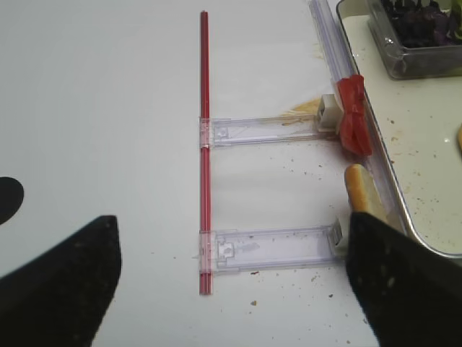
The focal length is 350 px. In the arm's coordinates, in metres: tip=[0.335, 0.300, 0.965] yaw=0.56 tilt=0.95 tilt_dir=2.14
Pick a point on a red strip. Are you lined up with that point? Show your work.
Red strip: pixel (206, 206)
Going straight down, the gripper lands at: (234, 328)
Offset right in the picture ~ -0.028 m
Offset up in the picture ~ 0.111 m
Picture right, in the arm's axes = (cos(yaw), sin(yaw)) = (cos(0.56), sin(0.56)) = (0.847, 0.531)
Picture up, in the arm's axes = (-sin(yaw), cos(yaw)) = (-0.531, 0.847)
Move = offset right * picture right + offset up * picture up = -0.028 * (0.847, 0.531) + 0.111 * (-0.531, 0.847) = (-0.083, 0.079) m
Target = tip + move = (0.335, 0.300) + (-0.083, 0.079) = (0.252, 0.379) m
Length of the move = sqrt((-0.083)**2 + 0.079**2) = 0.115 m
Lined up (within 0.02 m)? 0.115 >= 0.02, so no
